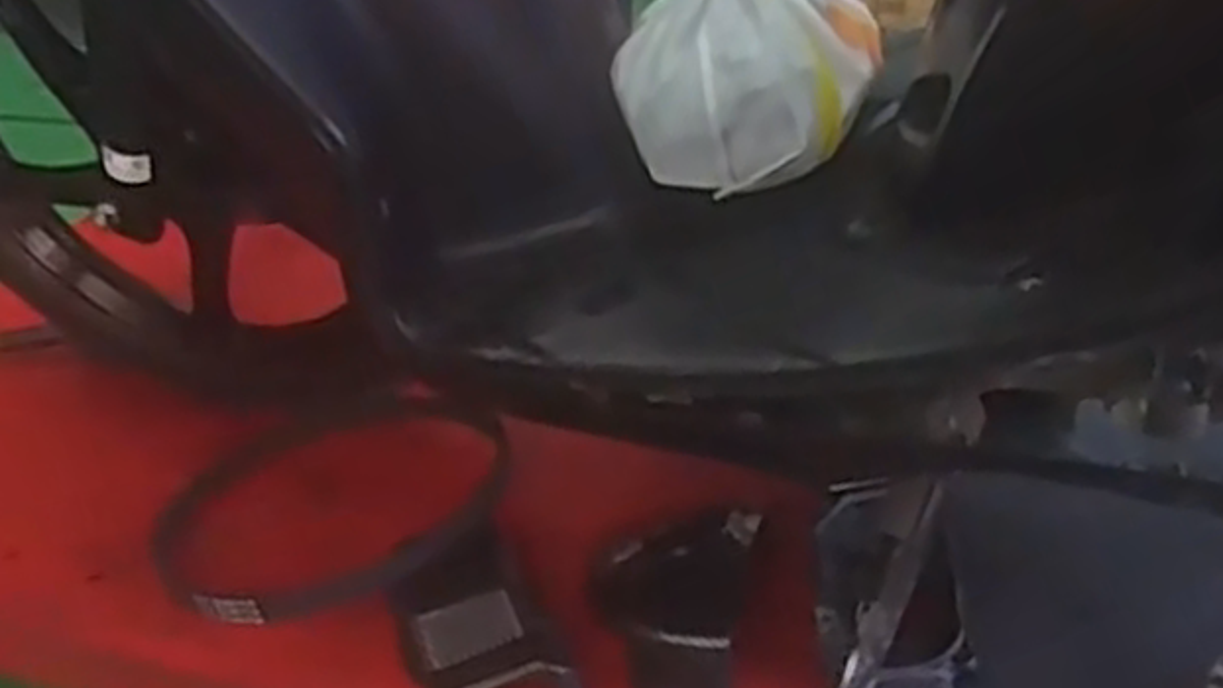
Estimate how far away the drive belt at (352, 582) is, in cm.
94.8
